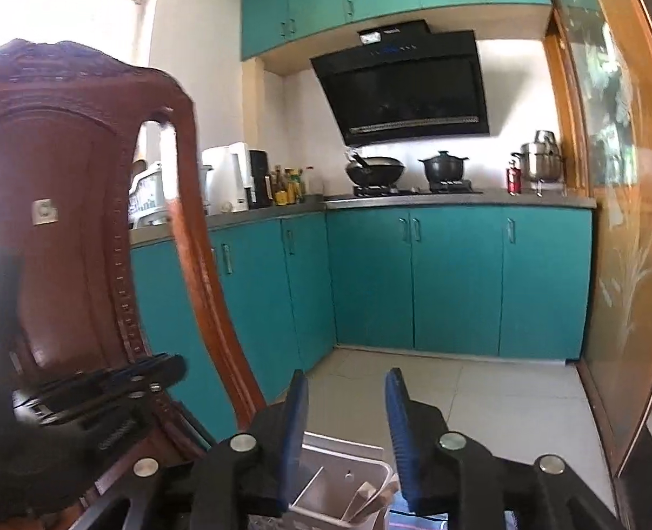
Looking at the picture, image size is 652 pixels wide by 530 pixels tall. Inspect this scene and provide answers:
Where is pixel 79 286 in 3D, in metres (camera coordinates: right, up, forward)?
(-0.231, -0.013, 0.247)

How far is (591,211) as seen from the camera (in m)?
1.10

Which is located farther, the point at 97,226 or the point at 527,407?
the point at 527,407

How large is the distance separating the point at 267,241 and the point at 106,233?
1.01 meters

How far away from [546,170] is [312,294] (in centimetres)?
142.1

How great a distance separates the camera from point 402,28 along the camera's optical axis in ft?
4.88

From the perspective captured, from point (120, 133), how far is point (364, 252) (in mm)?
1408

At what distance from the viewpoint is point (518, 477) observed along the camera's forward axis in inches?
2.33

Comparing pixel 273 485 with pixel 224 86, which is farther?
pixel 224 86

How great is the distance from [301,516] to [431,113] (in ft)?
6.38

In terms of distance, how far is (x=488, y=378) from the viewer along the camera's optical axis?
1323 mm

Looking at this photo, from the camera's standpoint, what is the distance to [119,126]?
0.983 feet

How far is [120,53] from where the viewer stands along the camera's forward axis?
3.889 feet

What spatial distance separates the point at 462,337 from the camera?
1496 mm

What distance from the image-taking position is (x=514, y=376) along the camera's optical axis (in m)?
1.29

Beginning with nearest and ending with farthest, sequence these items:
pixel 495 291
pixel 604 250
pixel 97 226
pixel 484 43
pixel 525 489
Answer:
1. pixel 525 489
2. pixel 97 226
3. pixel 604 250
4. pixel 495 291
5. pixel 484 43

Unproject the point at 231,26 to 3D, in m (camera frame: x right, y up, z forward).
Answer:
(-0.644, 1.581, 1.716)

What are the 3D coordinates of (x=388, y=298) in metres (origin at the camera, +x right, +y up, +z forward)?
(0.313, -0.164, 1.631)

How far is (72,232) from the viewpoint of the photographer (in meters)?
0.25

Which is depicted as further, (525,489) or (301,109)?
(301,109)

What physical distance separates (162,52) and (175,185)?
1566 millimetres

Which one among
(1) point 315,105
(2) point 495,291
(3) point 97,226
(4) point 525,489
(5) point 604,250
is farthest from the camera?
(1) point 315,105

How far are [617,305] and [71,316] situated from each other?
1.44 meters
